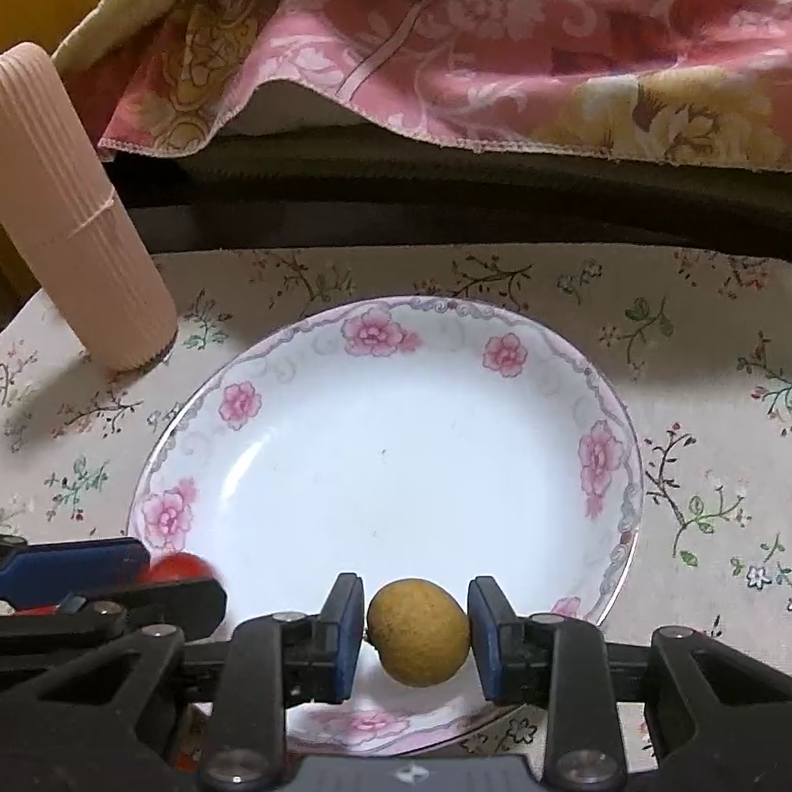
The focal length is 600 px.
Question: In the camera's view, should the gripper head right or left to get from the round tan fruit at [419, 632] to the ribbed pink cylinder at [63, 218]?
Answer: left

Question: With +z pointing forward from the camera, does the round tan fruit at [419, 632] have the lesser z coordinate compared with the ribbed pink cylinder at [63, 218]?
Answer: yes

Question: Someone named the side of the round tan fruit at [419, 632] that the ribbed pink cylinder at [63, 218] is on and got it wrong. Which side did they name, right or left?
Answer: right

